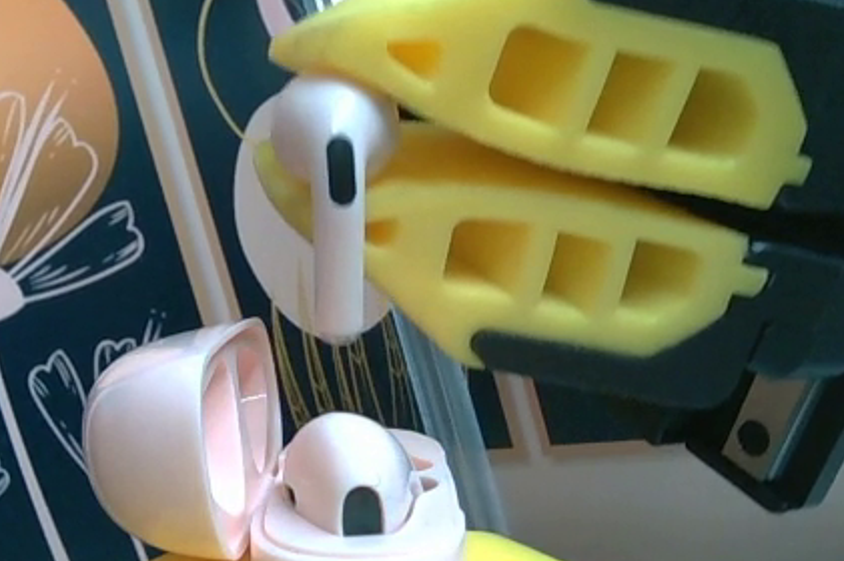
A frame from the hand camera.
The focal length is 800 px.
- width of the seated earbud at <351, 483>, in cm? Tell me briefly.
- 1.3 cm, roughly.
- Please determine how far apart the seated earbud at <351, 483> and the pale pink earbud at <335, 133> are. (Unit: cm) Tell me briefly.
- Roughly 3.9 cm.
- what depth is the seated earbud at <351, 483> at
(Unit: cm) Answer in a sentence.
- That's 7.4 cm.
